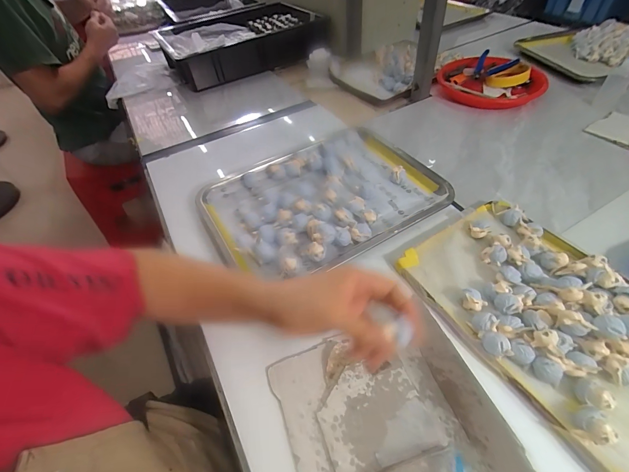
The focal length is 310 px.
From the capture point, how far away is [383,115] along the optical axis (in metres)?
0.701

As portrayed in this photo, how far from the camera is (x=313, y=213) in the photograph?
1.499ft

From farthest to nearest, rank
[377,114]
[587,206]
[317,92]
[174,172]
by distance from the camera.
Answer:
[174,172] → [317,92] → [377,114] → [587,206]

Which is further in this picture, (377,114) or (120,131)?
(120,131)

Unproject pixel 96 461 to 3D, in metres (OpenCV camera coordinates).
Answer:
(-0.139, 0.144, 0.196)

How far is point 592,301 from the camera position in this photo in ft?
1.073

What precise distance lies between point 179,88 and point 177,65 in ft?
0.285

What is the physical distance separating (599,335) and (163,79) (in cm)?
105.7

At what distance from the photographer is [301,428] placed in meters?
0.294

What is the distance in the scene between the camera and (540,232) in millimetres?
403

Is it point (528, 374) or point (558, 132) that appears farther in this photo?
point (558, 132)

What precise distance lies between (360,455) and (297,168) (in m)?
0.419

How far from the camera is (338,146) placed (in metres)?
0.599

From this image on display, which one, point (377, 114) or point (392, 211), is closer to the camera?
point (392, 211)

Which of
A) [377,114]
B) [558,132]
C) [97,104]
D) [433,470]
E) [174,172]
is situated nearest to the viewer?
[433,470]

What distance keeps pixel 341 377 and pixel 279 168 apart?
14.01 inches

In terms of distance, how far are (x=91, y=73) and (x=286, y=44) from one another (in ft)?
2.023

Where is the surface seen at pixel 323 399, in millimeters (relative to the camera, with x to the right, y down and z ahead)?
(9, 164, 308)

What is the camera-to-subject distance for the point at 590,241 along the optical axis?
42.6cm

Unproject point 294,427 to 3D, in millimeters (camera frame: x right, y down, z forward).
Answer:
(-19, 185, 296)

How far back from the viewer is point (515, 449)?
239 millimetres

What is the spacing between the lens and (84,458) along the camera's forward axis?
0.191m

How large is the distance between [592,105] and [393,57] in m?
0.451
